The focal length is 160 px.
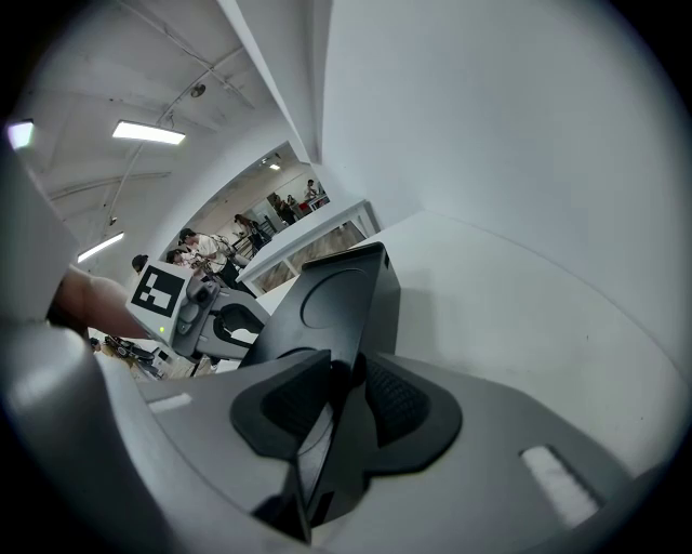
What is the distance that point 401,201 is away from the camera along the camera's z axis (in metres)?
0.53

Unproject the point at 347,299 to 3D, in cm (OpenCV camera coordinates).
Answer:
(0.0, 2.3, 14.4)

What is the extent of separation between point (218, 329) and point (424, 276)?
0.961 feet

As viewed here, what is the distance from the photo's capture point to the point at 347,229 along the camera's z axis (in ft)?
9.57

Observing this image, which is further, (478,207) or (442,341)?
(478,207)

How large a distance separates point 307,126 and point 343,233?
1942 mm

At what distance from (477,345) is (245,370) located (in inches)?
7.35

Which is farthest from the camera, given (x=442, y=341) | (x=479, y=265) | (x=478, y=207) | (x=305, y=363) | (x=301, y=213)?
(x=301, y=213)

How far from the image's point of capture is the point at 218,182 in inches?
105.44

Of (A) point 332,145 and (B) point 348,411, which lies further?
(A) point 332,145

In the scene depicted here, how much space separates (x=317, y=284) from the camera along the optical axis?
175 mm

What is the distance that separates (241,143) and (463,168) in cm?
398.4

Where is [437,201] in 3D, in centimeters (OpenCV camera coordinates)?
(20.5, -16.5, 33.2)

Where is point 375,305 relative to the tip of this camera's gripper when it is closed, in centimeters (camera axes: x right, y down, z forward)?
(3.1, -2.6, 3.0)

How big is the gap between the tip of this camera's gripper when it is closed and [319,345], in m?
0.02

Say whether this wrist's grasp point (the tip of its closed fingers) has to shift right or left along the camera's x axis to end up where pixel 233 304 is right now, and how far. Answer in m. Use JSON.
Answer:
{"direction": "left", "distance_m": 0.148}

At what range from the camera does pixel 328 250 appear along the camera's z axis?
104.58 inches

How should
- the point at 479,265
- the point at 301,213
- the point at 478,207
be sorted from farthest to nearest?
the point at 301,213 > the point at 478,207 > the point at 479,265

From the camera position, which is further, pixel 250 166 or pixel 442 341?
pixel 250 166

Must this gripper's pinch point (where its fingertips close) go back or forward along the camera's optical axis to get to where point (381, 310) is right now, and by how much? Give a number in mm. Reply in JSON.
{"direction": "forward", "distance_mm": 37}

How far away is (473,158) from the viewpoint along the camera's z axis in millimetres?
175

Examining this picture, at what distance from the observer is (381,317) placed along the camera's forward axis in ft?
0.46

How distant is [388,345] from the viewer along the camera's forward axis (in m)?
0.14

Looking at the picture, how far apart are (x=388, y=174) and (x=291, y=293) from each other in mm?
523

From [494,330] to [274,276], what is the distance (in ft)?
11.14

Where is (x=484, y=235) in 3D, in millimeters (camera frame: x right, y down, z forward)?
(230, -64, 224)

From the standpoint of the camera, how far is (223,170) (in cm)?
257.7
